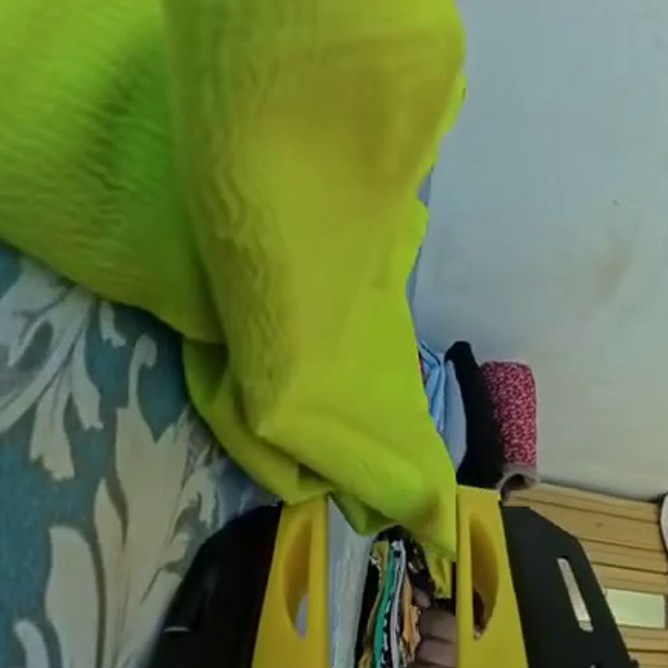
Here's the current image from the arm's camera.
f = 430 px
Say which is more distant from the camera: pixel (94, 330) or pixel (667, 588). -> Pixel (667, 588) is more distant.
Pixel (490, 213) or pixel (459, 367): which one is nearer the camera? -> It's pixel (490, 213).
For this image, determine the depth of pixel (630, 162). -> Roughly 0.790 m.
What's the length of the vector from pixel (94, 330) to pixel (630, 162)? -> I'd say 1.036 m.
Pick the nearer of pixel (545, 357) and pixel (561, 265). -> Closer: pixel (561, 265)
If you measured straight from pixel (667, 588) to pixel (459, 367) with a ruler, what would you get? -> Best guess: 1.583 m.
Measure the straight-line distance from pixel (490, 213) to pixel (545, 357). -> Approximately 0.526 m.
